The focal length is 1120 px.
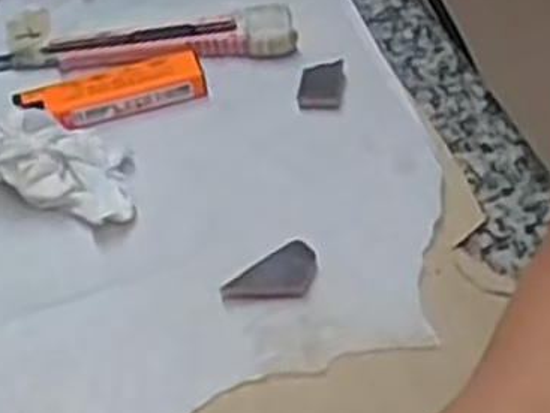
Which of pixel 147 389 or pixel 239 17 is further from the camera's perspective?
pixel 239 17

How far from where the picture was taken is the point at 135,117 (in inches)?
18.47

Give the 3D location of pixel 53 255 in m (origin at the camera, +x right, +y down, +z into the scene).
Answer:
(-0.082, 0.018, 0.419)

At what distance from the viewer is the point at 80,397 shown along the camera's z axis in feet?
1.232

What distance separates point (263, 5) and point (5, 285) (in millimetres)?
179

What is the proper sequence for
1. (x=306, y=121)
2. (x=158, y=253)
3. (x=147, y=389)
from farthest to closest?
1. (x=306, y=121)
2. (x=158, y=253)
3. (x=147, y=389)

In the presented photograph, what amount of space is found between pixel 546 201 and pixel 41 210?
19.3cm

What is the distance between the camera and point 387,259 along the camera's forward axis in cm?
39.8

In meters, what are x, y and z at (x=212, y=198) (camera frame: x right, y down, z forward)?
(-0.024, -0.003, 0.432)

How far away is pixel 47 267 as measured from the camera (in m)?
0.414

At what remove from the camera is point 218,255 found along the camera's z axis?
407 mm

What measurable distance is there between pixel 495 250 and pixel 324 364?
7.8cm

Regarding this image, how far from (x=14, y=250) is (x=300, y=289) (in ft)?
0.363

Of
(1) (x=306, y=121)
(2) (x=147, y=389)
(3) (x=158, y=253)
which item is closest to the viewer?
(2) (x=147, y=389)

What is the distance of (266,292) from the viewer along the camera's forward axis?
1.292 ft

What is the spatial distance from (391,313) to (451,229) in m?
0.043

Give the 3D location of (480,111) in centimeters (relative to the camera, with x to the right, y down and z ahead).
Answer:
(8.4, -3.9, 45.5)

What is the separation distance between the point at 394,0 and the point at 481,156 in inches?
4.45

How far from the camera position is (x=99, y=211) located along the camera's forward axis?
428mm

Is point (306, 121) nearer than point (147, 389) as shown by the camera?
No

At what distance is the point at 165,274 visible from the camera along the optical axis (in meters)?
0.404

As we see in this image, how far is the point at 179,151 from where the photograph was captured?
0.452 meters

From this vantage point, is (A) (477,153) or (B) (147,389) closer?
(B) (147,389)
